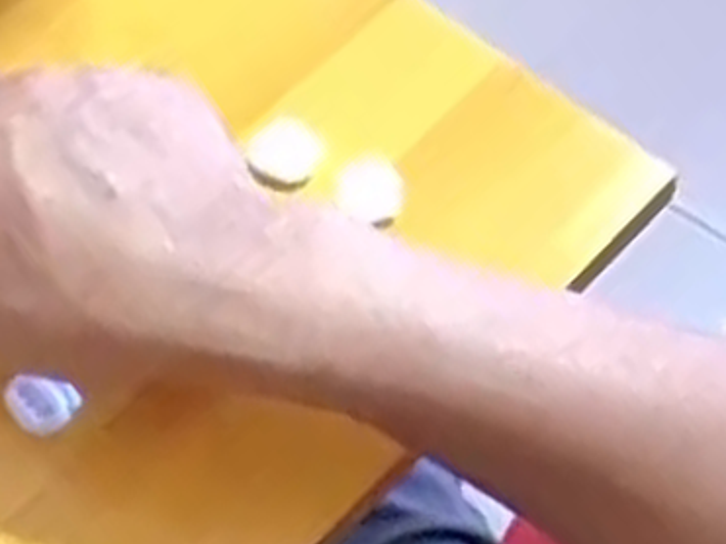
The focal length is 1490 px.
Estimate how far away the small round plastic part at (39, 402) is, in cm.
44.9
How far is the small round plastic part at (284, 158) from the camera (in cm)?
48.2
